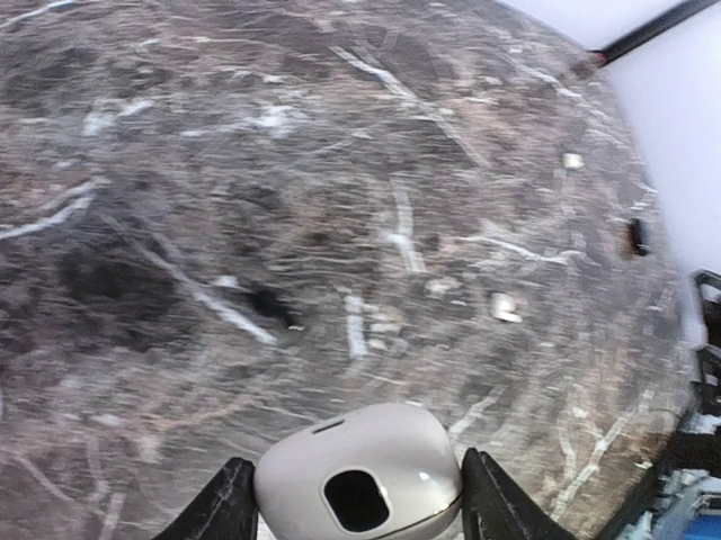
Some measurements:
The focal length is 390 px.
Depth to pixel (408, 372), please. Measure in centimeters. 24.5 centimeters
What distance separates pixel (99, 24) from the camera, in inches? 7.5 inches
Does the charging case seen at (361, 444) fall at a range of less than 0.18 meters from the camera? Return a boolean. true
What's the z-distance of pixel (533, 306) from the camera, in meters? 0.315 meters
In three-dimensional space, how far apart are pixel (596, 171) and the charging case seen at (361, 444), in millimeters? 519 millimeters
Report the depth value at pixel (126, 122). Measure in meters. 0.193 meters
